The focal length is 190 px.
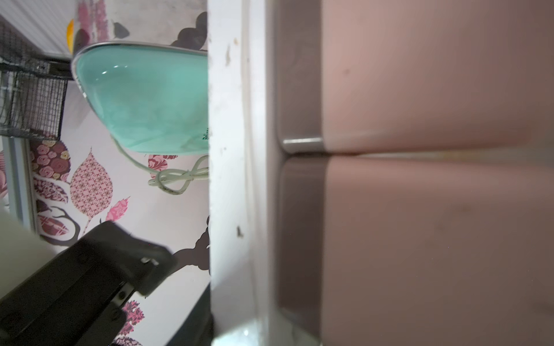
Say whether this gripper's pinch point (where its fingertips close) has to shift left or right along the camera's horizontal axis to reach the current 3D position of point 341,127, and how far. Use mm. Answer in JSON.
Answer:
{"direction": "right", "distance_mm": 17}

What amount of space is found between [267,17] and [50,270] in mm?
192

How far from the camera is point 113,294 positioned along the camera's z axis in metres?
0.154

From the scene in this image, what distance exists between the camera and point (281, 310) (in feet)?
0.190

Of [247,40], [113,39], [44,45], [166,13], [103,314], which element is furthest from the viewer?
[44,45]

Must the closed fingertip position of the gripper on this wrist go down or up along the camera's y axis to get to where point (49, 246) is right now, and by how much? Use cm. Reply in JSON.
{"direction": "down", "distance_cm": 14.0}

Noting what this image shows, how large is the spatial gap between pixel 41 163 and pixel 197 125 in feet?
1.674

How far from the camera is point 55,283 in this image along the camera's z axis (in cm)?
12.7

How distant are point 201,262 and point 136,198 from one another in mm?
279

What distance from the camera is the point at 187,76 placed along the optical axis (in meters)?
0.201

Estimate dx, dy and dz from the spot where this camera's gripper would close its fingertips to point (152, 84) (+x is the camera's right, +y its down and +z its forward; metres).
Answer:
(-0.122, -0.130, 0.106)

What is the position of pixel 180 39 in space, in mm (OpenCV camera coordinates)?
(-89, -118, 193)

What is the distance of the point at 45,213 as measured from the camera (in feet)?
1.597

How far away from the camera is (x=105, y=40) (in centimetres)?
17.1

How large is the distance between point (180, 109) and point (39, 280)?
184mm

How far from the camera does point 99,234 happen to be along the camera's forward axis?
0.473 feet

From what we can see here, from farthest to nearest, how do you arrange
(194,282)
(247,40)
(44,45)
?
(194,282) → (44,45) → (247,40)

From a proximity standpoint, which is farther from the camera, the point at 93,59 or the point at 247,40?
the point at 93,59

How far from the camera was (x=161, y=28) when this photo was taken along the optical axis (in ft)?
0.621

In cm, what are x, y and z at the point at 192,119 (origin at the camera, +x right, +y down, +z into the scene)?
(-10.7, -6.0, 26.5)

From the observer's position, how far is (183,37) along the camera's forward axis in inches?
7.65

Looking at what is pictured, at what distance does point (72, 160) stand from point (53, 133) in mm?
70

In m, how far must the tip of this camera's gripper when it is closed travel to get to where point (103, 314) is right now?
0.142

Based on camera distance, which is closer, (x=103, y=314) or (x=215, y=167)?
(x=215, y=167)

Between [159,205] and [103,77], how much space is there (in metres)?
0.491

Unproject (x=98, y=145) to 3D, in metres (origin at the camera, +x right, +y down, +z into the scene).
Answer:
(-0.474, -0.054, 0.536)

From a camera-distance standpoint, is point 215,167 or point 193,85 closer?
point 215,167
